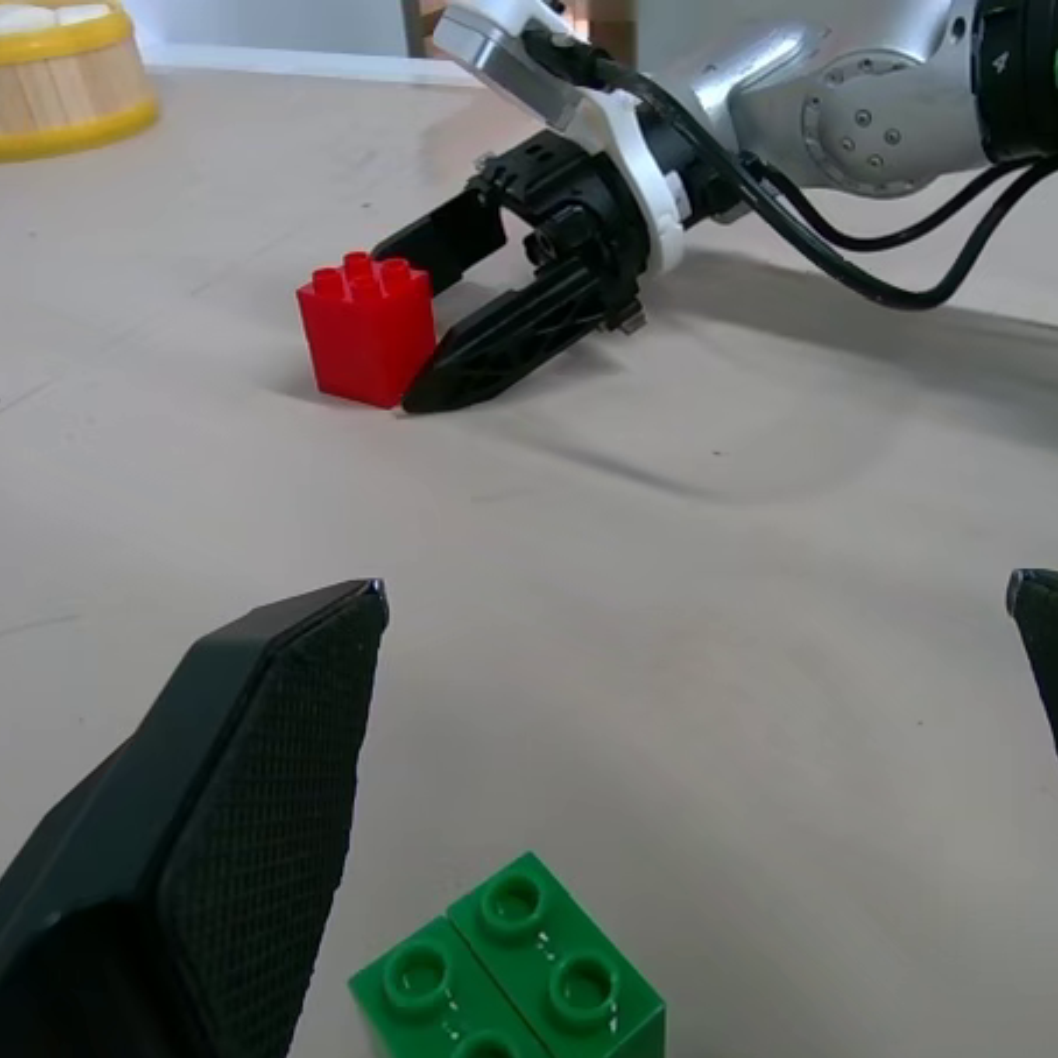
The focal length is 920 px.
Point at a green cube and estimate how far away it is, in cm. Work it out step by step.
Location: (581, 996)
Endpoints: (529, 1026), (628, 961)
Size in the image = √((628 − 529)² + (1026 − 961)²) = 118 px
True size ≈ 1.5 cm
Distance = focal length × true size / size in the image = 920 × 1.5 / 118 = 11.7 cm
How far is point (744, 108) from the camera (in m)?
0.330
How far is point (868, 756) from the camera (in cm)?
19.7
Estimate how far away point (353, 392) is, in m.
0.315
